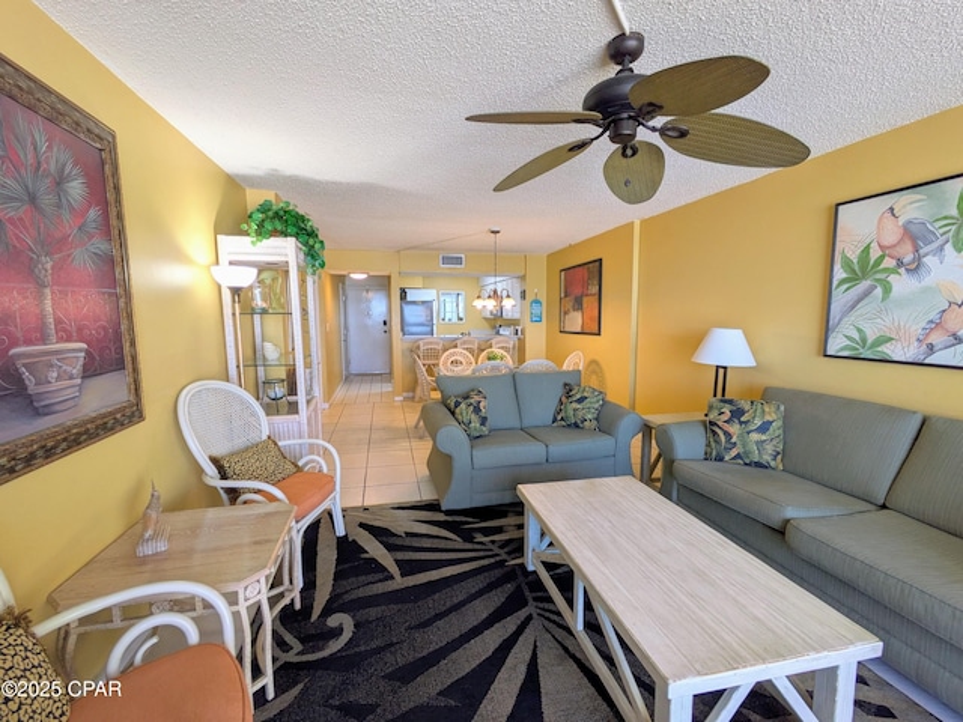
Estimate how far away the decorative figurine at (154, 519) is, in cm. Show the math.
Edge pixels: (155, 485), (140, 557)
Real size: about 25.1 cm
Size in the image = sqrt((155 - 140)^2 + (557 - 485)^2) = 74 px
Focal length: about 410 px
Depth = focal length * real size / size in the image = 410 * 25.1 / 74 = 139.1 cm
